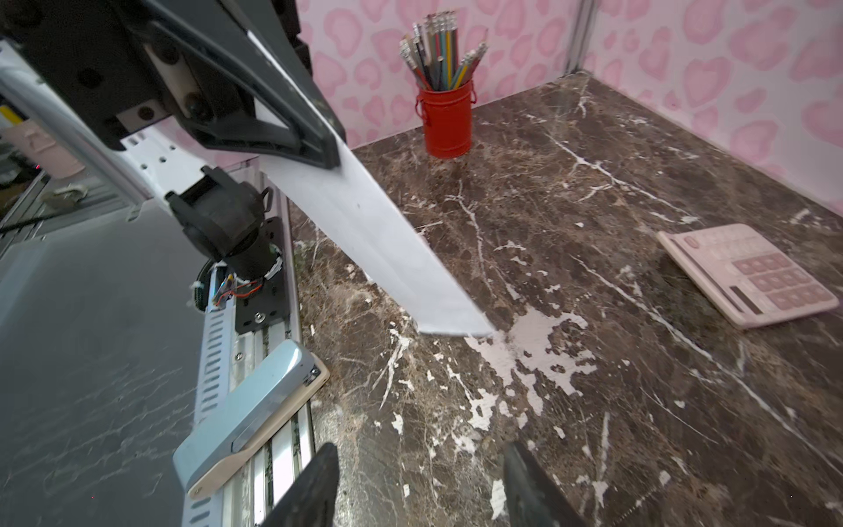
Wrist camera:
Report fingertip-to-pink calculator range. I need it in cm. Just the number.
43.3
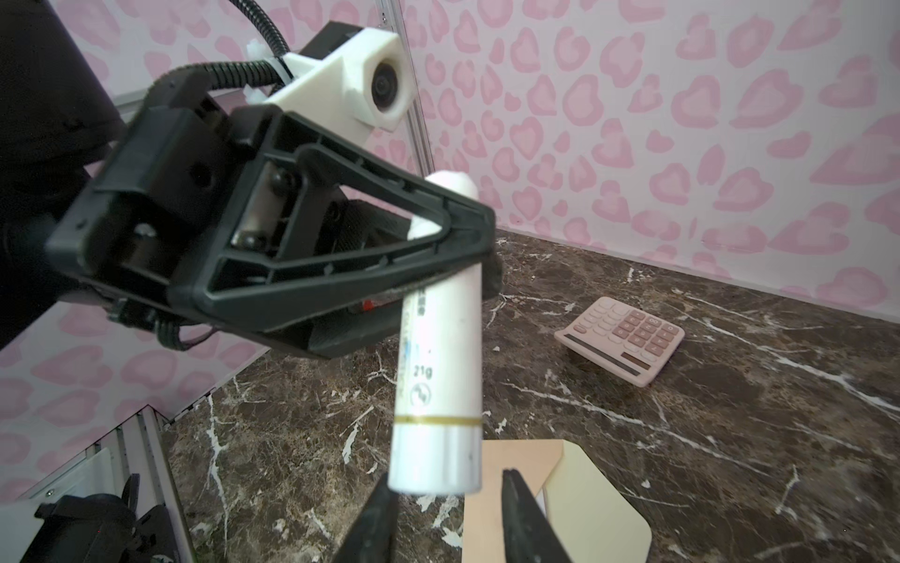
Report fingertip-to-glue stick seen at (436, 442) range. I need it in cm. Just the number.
2.0
